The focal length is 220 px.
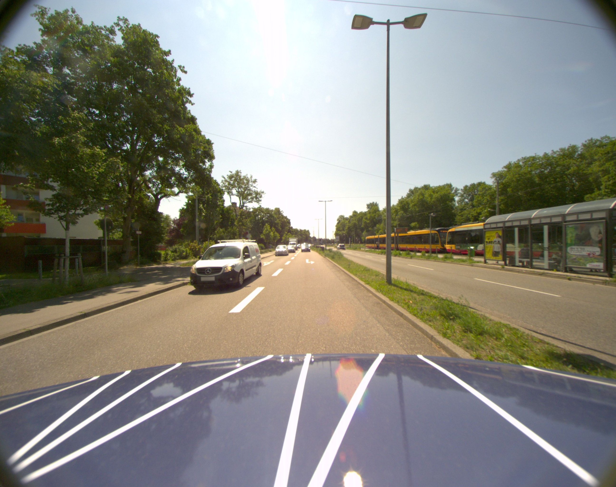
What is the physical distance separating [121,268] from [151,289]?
10055 millimetres

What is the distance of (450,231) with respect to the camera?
1013 inches

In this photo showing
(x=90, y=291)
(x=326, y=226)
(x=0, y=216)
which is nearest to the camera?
(x=90, y=291)

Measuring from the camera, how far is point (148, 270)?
1465cm

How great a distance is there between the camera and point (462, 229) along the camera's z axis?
23616mm

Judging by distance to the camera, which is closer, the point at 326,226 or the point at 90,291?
the point at 90,291

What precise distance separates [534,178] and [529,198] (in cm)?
477

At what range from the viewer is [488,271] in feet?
38.8

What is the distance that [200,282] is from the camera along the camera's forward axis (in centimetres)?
735

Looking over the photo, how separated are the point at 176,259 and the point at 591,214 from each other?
97.4 feet

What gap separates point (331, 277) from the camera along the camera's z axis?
1022cm

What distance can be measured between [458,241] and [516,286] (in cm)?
1882

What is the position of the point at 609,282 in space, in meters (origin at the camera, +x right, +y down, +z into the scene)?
(10.75, 1.30, 7.74)

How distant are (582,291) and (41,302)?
56.2ft

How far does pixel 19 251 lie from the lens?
13.1 m

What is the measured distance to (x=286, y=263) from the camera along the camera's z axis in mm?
18876

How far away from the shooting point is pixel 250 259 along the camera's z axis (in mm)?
9700

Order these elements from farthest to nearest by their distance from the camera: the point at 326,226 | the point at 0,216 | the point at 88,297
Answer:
the point at 326,226
the point at 0,216
the point at 88,297

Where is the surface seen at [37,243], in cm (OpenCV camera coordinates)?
(-1716, -13, 1364)

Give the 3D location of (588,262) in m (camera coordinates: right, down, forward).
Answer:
(10.94, 0.66, 8.48)

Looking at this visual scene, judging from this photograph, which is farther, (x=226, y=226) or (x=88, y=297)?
(x=226, y=226)

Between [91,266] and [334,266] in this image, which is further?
[91,266]

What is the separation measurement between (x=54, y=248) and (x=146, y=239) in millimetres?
5292
